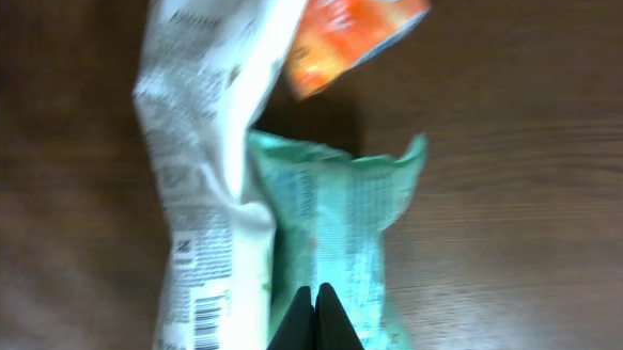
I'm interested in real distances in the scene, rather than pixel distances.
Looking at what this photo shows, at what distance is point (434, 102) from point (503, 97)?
4.5 centimetres

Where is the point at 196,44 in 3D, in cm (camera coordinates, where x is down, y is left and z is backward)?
(-4.7, 4.2, -12.7)

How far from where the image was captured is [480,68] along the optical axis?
0.645 ft

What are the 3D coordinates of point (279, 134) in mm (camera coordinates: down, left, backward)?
(-21, 17, -180)

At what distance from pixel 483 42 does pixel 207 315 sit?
19.9cm

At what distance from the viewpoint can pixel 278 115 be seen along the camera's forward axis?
0.589 ft

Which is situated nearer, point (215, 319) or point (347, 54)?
point (215, 319)

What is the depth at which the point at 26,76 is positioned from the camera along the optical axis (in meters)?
0.159

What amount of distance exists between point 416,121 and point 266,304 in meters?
0.124

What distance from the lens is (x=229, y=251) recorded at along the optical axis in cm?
13.2

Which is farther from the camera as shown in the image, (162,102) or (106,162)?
(106,162)

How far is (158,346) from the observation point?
0.133 m

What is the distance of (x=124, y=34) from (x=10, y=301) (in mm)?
138

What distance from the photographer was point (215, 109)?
129 millimetres

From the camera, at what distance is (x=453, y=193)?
0.200 metres

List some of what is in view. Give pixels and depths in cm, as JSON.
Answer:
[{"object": "table", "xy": [531, 204], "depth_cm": 20.9}, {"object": "mint-green pouch", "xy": [344, 235], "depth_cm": 14.0}, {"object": "orange packet", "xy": [349, 33], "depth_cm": 15.6}, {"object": "white sachet", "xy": [205, 181], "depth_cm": 13.1}]

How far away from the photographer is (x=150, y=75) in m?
0.130

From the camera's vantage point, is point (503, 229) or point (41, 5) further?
point (503, 229)
